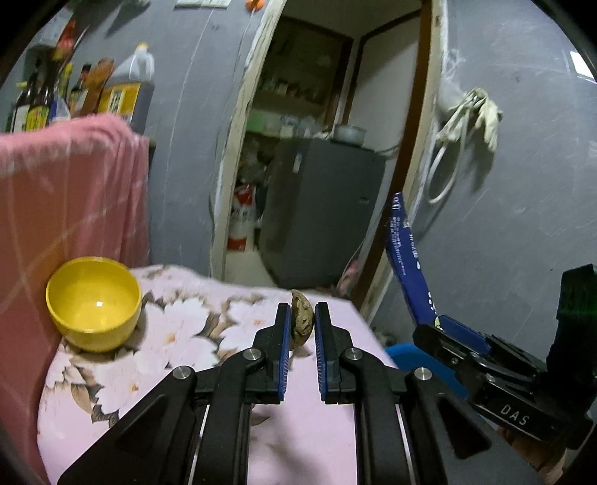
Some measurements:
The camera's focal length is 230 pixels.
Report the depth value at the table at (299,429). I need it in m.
~0.182 meters

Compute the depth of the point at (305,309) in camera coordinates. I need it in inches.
~4.5 inches

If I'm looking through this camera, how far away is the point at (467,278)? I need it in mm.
~697 millimeters

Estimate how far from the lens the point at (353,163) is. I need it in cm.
~111.0 centimeters

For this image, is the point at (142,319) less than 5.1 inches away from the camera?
no

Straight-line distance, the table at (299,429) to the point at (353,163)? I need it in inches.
~45.7 inches

